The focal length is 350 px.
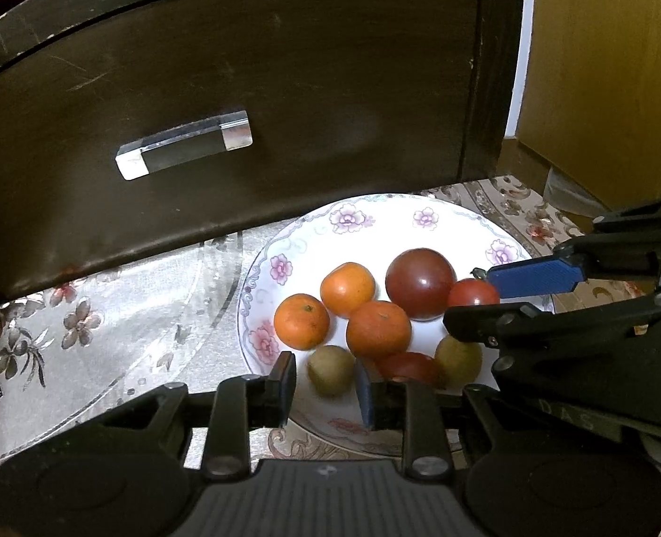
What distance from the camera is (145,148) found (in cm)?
18.7

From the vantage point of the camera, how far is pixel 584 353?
7.4 cm

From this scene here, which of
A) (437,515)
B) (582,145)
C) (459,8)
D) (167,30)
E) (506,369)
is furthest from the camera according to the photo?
(582,145)

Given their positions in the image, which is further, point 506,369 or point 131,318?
point 131,318

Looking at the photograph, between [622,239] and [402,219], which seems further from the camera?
[402,219]

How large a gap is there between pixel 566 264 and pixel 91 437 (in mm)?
175

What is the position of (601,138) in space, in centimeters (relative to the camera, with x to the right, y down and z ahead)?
(55.4, -27.1, 52.0)

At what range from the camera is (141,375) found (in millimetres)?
191

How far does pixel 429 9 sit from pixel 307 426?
0.870ft

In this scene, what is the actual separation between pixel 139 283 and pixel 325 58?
20.9 cm

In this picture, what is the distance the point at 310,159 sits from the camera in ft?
0.821

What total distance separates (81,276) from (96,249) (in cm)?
3.4

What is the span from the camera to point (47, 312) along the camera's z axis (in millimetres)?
220

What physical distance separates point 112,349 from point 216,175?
0.468ft

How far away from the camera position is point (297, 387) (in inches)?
6.52

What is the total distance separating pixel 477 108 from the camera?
25.4cm

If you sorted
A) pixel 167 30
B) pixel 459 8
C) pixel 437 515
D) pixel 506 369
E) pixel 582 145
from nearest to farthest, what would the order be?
pixel 437 515
pixel 506 369
pixel 167 30
pixel 459 8
pixel 582 145

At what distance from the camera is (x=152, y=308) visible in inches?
8.90

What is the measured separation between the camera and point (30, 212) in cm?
19.1

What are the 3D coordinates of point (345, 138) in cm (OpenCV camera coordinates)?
(1.1, -9.6, 24.7)

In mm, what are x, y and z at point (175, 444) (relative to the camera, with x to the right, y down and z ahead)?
(-38, 43, 72)

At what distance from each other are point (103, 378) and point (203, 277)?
10.3cm

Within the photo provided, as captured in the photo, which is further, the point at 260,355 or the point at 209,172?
the point at 209,172
